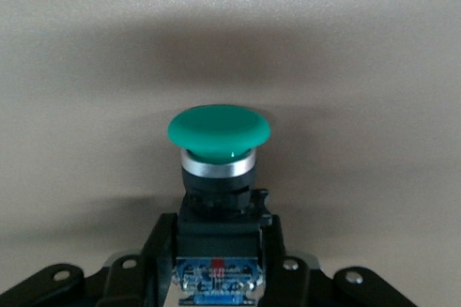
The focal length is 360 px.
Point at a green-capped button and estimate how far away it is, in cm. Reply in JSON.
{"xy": [219, 133], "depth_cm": 13.6}
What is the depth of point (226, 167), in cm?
13.6
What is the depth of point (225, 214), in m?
0.141
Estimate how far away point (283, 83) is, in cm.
15.5
